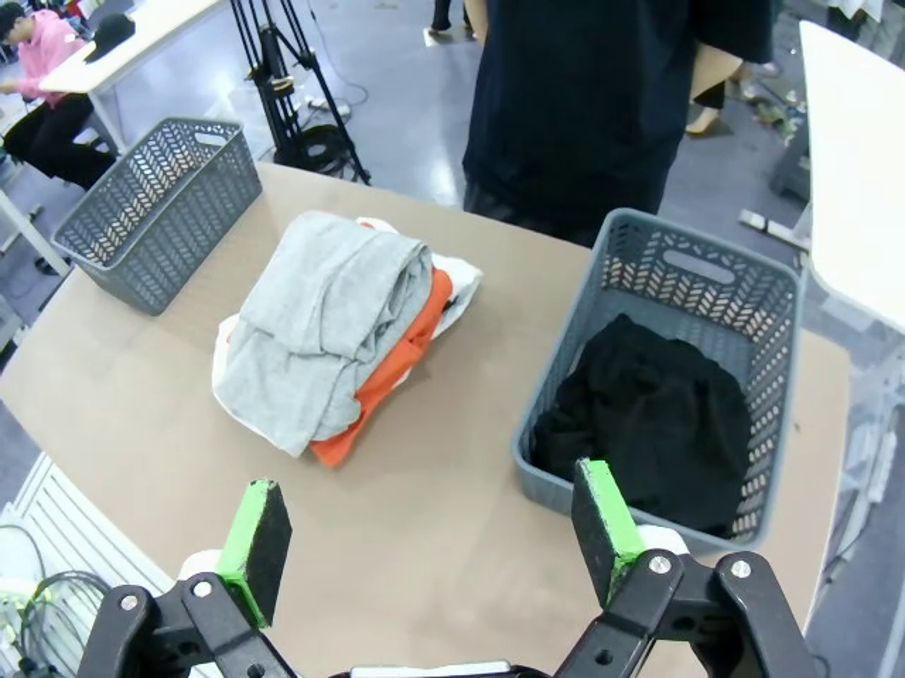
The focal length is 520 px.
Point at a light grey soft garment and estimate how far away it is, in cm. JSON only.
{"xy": [341, 290], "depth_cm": 49.1}
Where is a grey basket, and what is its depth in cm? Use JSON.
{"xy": [180, 194], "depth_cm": 61.1}
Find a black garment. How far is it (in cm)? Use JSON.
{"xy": [645, 406], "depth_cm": 46.3}
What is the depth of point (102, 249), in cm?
71.4
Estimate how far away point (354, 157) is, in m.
1.832
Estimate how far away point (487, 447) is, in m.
0.531
